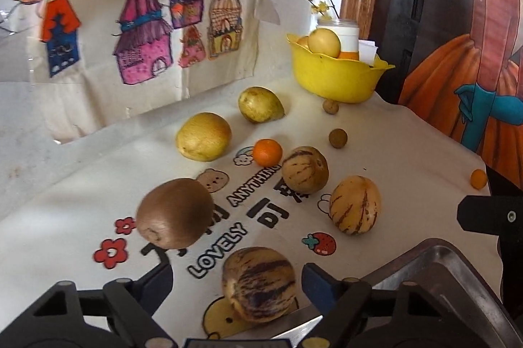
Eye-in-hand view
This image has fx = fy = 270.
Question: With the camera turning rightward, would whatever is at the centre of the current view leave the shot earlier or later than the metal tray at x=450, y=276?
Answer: earlier

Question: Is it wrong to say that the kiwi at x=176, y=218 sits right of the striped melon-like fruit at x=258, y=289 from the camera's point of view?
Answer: yes

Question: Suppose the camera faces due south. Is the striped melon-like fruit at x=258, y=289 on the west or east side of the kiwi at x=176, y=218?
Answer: west

